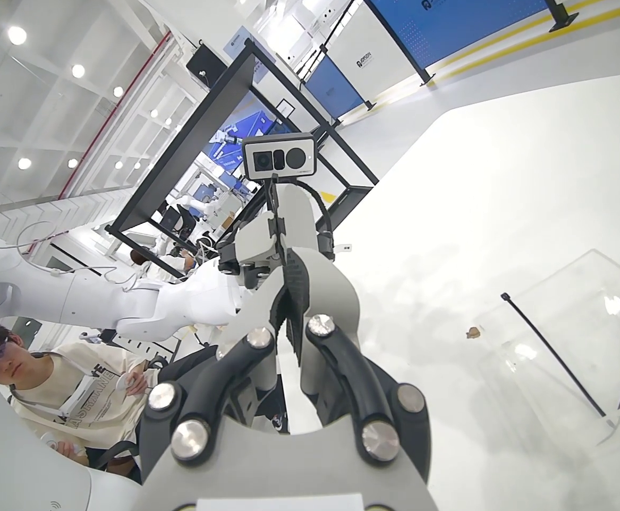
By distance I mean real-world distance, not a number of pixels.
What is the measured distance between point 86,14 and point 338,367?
4610 mm

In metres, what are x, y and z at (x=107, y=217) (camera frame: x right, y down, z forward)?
(-3.806, -0.693, 4.588)

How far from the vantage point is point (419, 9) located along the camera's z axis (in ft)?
5.304

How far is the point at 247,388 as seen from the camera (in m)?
0.076

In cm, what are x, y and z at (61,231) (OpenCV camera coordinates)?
(-400.1, -37.7, 383.9)

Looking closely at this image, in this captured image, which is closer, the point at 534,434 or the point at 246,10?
the point at 534,434

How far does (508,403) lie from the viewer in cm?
18.6

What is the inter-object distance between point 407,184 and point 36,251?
17.756ft

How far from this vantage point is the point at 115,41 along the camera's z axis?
3189 mm

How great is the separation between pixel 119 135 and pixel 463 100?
4887 mm

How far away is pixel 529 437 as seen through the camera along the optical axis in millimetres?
164

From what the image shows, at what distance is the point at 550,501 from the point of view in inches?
5.36

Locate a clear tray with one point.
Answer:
[564,292]

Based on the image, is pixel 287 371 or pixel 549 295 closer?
pixel 549 295

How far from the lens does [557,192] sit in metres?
0.248

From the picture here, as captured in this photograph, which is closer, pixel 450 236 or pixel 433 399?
pixel 433 399

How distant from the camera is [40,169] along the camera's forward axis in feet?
11.109

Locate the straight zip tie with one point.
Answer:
(561, 361)

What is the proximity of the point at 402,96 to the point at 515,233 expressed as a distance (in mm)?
2607
